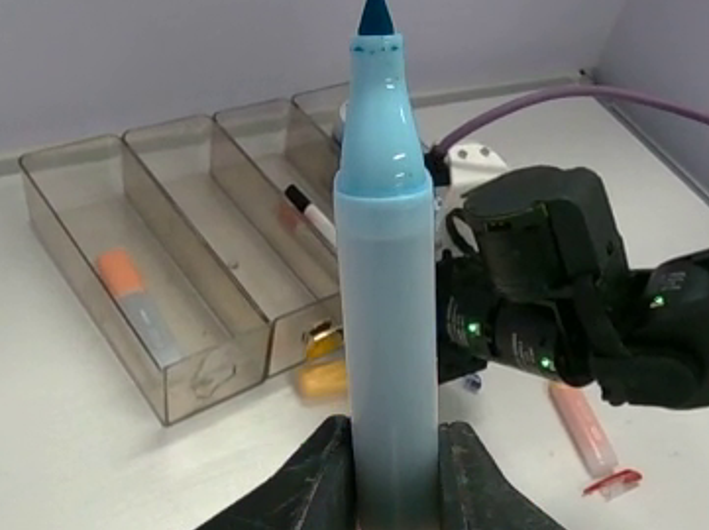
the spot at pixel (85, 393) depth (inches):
20
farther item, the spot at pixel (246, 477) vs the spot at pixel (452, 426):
spot at pixel (246, 477)
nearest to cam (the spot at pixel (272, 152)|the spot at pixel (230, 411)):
spot at pixel (230, 411)
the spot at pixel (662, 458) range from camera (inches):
22
